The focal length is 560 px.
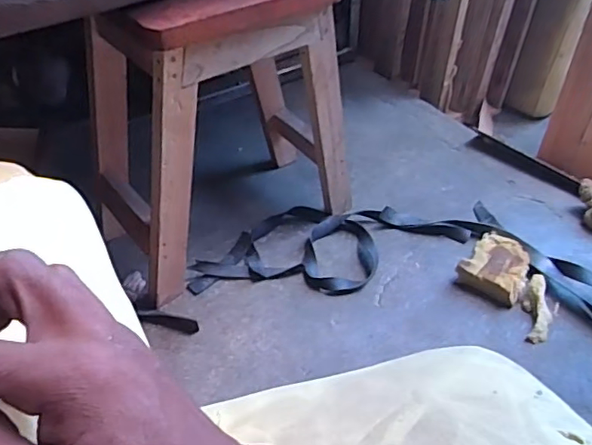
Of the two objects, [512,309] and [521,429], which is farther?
[512,309]

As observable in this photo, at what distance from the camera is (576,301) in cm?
98.8

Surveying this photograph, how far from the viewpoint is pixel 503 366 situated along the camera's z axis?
549mm

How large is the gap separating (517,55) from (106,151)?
117.4cm

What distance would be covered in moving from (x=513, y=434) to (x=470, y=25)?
125.5 centimetres

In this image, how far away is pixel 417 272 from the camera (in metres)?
1.054

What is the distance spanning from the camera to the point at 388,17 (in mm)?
1607

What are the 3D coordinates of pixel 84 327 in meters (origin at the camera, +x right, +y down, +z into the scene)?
(-0.081, 0.041, 0.221)

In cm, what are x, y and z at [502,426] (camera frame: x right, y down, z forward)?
(17.0, 16.7, 43.4)

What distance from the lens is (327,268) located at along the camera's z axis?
105.4 cm

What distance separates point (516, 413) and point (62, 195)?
439mm

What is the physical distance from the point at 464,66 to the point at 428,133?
0.851 ft

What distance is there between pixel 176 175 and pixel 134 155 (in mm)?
212

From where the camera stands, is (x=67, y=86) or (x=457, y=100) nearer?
(x=67, y=86)

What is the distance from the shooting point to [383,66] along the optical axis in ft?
5.474

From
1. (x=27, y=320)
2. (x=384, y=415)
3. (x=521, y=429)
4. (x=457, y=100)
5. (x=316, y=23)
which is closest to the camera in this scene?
(x=27, y=320)

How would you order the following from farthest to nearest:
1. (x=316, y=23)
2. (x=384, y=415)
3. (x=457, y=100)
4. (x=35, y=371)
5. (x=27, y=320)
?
(x=457, y=100), (x=316, y=23), (x=384, y=415), (x=27, y=320), (x=35, y=371)

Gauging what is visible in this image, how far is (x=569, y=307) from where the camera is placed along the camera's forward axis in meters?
0.985

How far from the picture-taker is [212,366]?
0.904m

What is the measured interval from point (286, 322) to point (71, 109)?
30.63 inches

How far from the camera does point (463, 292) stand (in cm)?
100.6

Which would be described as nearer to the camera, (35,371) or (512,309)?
(35,371)

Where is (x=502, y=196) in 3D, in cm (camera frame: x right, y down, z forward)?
(46.3, -5.5, 122.7)
